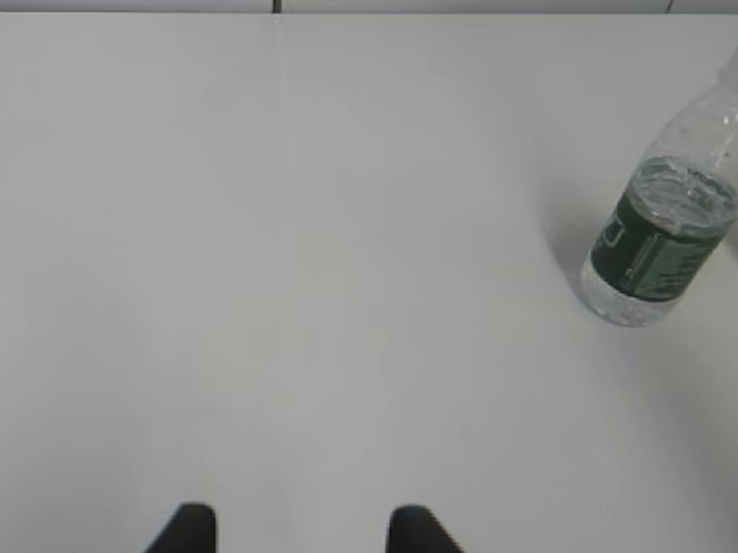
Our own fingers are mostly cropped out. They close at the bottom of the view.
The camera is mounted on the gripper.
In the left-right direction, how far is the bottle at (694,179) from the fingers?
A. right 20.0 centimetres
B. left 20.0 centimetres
A
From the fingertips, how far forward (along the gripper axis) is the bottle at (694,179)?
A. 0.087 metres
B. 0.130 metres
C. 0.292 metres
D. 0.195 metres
C
